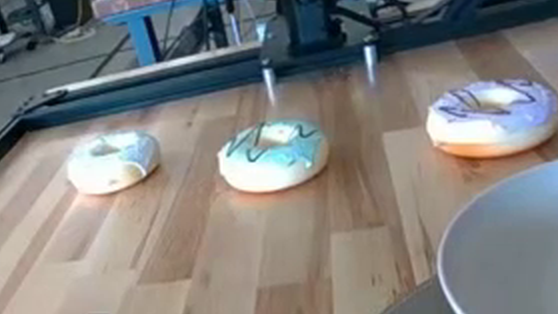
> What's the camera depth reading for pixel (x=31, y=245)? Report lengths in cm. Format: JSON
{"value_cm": 50.2}
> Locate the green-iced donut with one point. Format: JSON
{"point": [275, 155]}
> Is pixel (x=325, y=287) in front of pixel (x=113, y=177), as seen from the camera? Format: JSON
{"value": true}
